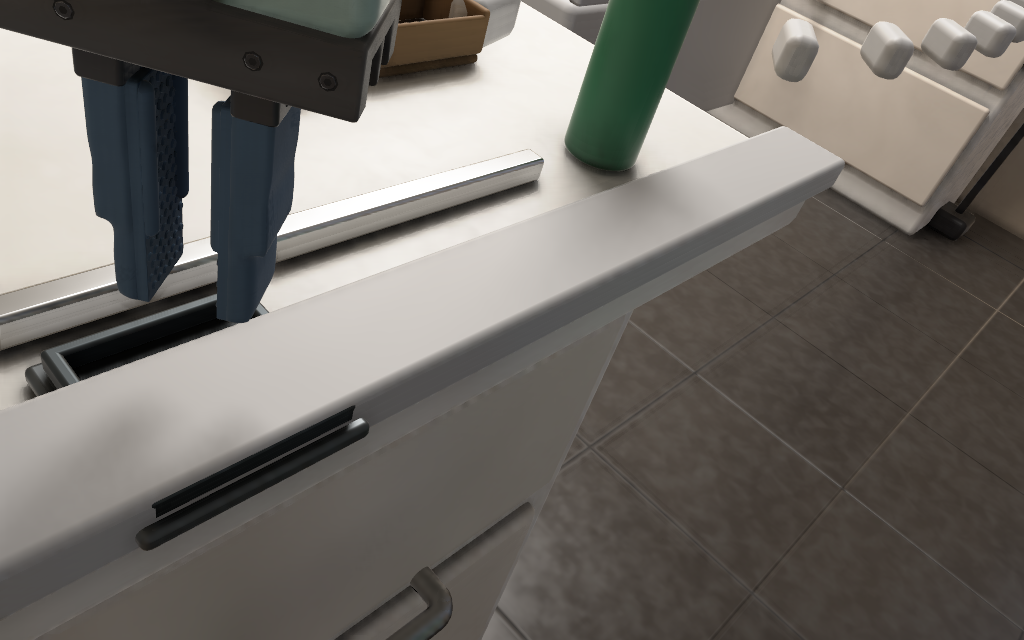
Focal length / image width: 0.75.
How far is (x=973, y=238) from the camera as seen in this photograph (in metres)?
2.813

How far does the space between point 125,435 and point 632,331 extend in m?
1.693

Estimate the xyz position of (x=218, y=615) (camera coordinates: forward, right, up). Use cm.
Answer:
(41.5, -15.6, -15.7)

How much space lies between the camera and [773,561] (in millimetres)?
1471

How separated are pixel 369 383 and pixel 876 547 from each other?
1551 millimetres

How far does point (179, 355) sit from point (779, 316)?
201.0 cm

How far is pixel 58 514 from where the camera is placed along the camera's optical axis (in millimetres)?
229

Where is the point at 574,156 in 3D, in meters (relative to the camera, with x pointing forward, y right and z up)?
(0.524, 0.042, 0.110)

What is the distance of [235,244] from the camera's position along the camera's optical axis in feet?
0.747

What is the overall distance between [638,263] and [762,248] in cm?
208.2

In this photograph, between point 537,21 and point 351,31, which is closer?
point 351,31

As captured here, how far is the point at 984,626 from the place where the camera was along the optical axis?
4.858 feet

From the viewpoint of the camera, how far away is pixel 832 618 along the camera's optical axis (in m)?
1.407

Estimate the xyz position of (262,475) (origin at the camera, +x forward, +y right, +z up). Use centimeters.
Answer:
(27.1, -8.7, -5.4)

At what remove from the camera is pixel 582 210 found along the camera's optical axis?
437 mm

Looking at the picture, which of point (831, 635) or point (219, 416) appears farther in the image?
point (831, 635)

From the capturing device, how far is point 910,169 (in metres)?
2.577

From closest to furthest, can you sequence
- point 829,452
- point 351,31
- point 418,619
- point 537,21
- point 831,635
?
point 351,31, point 418,619, point 537,21, point 831,635, point 829,452

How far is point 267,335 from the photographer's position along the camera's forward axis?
305 mm

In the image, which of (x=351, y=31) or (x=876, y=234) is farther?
(x=876, y=234)

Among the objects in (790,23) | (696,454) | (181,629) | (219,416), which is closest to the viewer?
(219,416)

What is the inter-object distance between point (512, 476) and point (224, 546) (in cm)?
28.6

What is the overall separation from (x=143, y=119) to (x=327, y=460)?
163 millimetres
